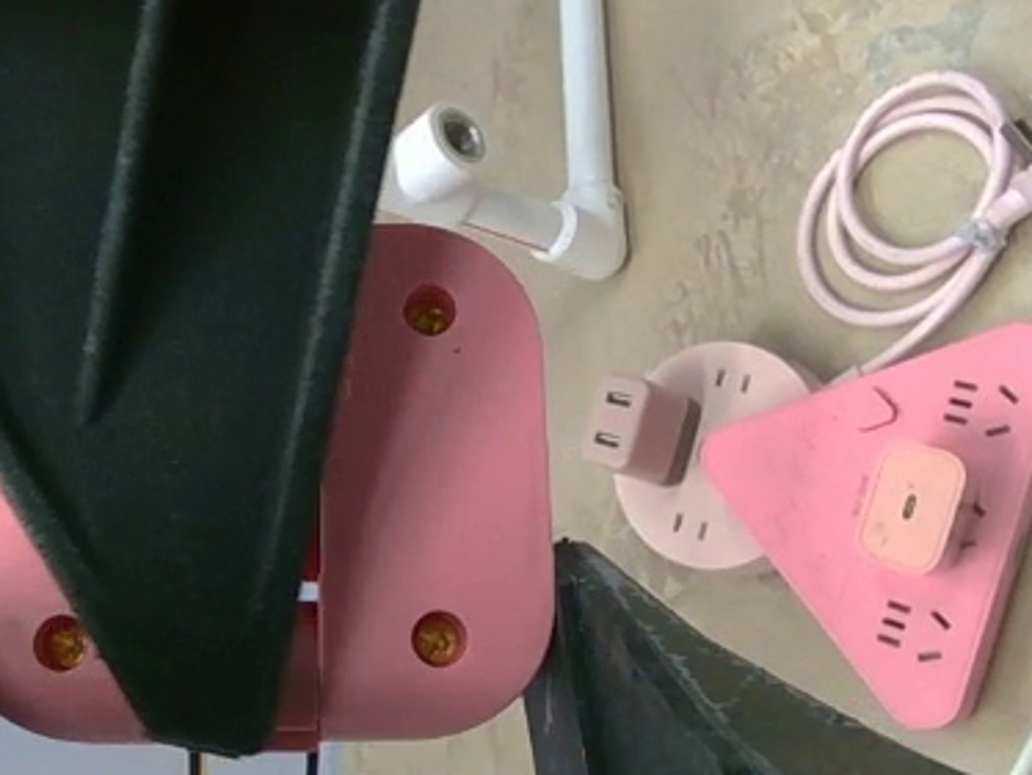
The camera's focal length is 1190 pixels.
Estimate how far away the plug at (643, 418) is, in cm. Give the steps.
Actual size ~ 3.9 cm
Edges: (628, 475), (652, 385)
Apparent size = sqrt((652 - 628)**2 + (475 - 385)**2) = 93 px
Depth = focal length * actual size / apparent size = 1190 * 3.9 / 93 = 49.9 cm
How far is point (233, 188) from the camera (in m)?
0.11
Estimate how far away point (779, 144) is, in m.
0.57
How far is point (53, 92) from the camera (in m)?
0.11
